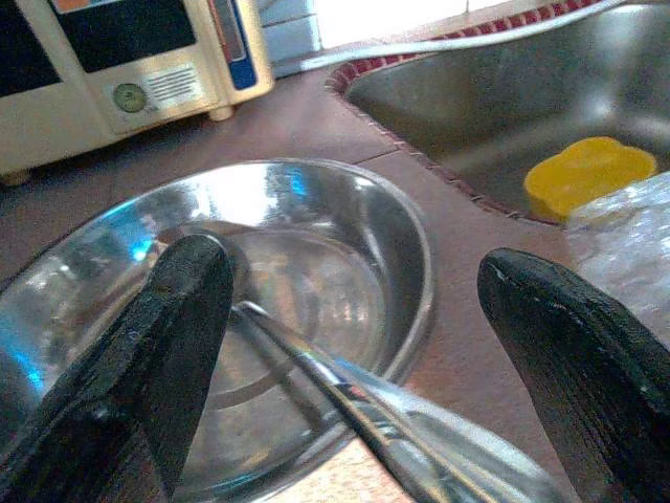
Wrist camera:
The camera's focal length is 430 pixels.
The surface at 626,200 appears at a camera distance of 15.4 cm.
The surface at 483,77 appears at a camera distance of 46.6 cm.
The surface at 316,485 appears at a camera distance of 11.6 cm.
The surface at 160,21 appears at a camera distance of 26.6 cm.
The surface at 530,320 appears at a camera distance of 8.3 cm.
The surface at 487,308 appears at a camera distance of 10.3 cm.
